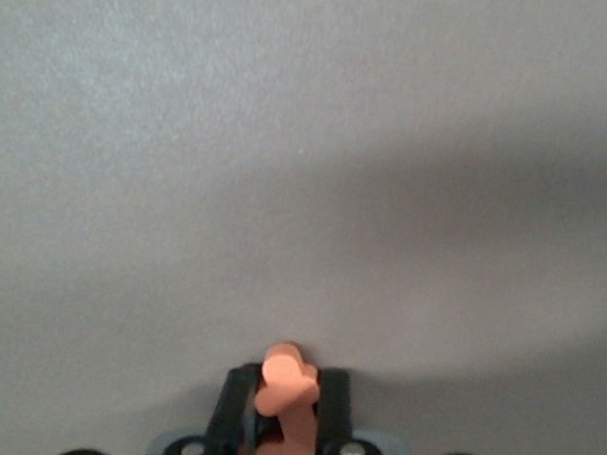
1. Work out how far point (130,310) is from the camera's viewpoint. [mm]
171 mm
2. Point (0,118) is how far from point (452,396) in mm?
143 mm
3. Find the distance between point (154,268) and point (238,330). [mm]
29 mm
